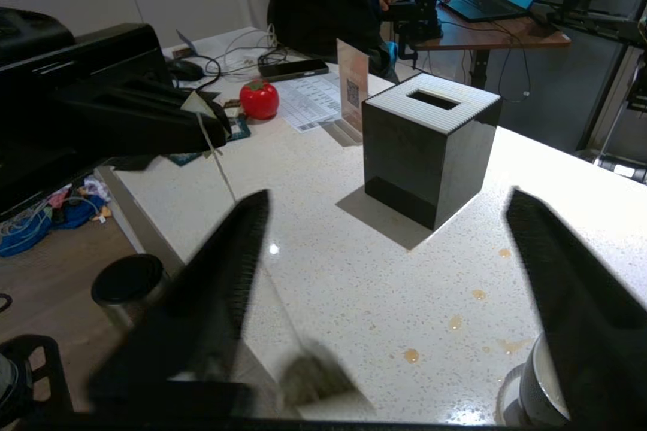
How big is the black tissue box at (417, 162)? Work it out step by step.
Real size ≈ 20.7 cm
Edges: (404, 215), (439, 77)
Size in pixels = sqrt((439 - 404)^2 + (215 - 77)^2) = 142 px
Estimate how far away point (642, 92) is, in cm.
128.7
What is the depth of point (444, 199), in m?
0.521
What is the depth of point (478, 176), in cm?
58.4
